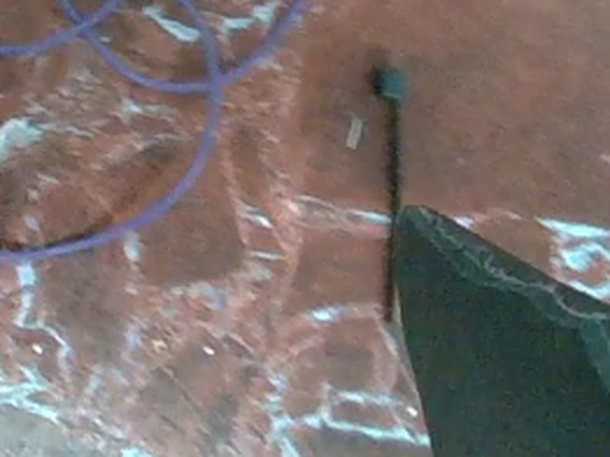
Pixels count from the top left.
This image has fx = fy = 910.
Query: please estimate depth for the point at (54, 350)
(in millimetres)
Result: Roughly 214mm from the viewpoint.
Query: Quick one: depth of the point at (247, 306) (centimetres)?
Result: 23cm from the camera.
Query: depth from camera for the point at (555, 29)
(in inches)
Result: About 10in from the camera.
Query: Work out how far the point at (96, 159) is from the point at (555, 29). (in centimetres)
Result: ~13cm
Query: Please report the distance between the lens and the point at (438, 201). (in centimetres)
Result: Around 25cm.
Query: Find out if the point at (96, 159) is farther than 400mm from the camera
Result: no
